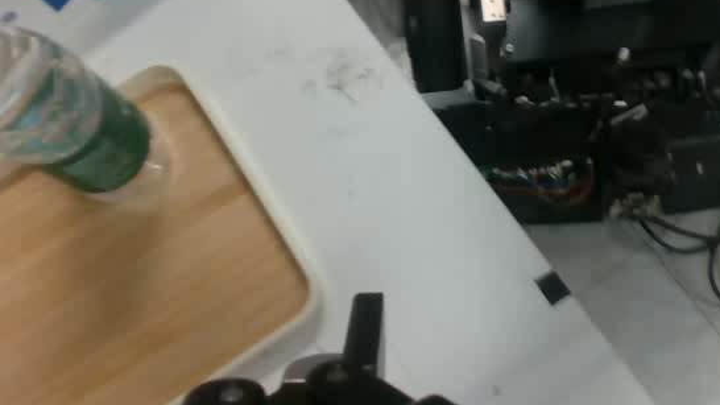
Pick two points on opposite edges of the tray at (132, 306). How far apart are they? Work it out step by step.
True span: about 17.3 cm
Edge pixels: (17, 175), (170, 401)
Span in the image = sqrt((170 - 17)^2 + (401 - 175)^2) = 273 px
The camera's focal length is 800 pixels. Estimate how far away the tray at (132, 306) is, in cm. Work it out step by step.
Distance = focal length * true span / span in the image = 800 * 17.3 / 273 = 50.7 cm
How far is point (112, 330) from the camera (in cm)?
47.9
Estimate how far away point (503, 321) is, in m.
0.473
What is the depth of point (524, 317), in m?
0.473
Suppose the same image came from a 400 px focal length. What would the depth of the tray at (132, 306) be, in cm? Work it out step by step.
Distance = focal length * true span / span in the image = 400 * 17.3 / 273 = 25.3 cm
